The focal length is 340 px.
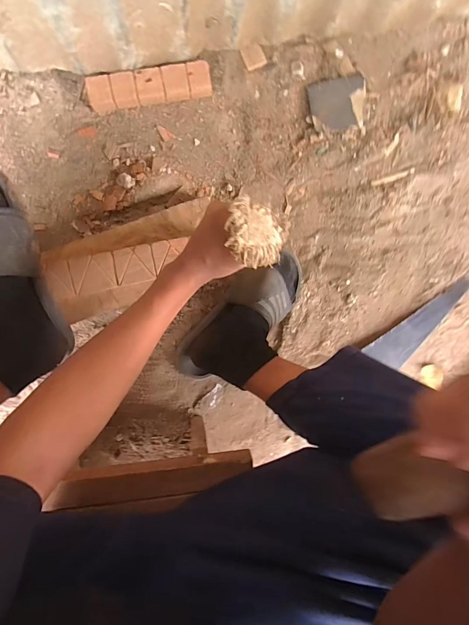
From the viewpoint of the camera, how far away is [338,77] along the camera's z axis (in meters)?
0.57

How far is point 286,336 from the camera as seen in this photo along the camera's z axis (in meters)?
0.61

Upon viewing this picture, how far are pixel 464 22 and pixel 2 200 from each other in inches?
30.61

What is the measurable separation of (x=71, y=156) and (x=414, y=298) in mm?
643

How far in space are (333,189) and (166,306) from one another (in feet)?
1.34

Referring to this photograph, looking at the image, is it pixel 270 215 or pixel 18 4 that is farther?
pixel 18 4

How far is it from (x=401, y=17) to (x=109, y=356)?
663 millimetres

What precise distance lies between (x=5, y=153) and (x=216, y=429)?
569mm

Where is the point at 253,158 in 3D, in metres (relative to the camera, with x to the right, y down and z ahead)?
(0.031, -0.257, 0.570)

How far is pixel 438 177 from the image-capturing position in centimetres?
62.0

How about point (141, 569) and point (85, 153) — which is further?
point (85, 153)

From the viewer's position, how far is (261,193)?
582mm

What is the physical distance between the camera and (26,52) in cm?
46.0

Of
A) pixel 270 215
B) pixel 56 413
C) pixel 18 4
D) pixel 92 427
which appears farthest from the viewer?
pixel 18 4

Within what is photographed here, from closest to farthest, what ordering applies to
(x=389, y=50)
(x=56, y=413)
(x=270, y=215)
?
(x=56, y=413) < (x=270, y=215) < (x=389, y=50)

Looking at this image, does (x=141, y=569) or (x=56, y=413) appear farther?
(x=141, y=569)

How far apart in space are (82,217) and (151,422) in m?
0.36

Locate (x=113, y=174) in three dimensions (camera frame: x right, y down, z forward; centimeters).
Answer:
(-19.5, -22.2, 54.2)

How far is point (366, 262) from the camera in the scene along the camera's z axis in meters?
0.63

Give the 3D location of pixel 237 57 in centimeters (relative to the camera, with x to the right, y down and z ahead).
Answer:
(0.5, -41.2, 54.9)

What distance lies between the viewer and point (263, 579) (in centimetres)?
35.6

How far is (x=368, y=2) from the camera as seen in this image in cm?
50.2

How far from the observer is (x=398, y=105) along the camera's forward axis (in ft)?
1.97
